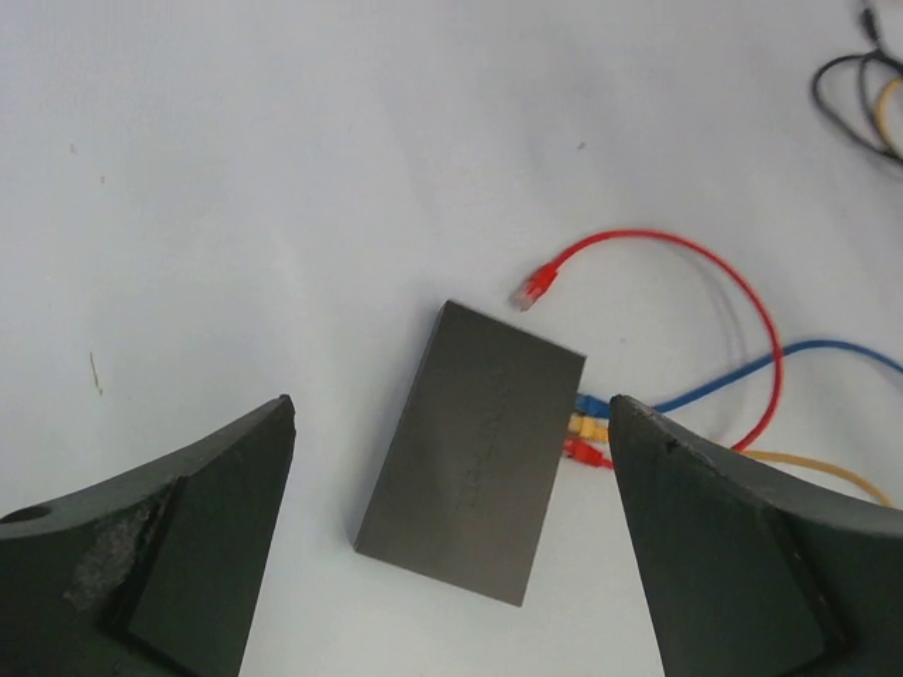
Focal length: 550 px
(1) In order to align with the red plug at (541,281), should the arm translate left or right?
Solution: right
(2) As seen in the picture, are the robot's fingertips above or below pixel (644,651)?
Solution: above
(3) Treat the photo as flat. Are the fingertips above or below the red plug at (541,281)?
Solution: below
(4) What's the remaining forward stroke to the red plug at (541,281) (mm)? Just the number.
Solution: 195
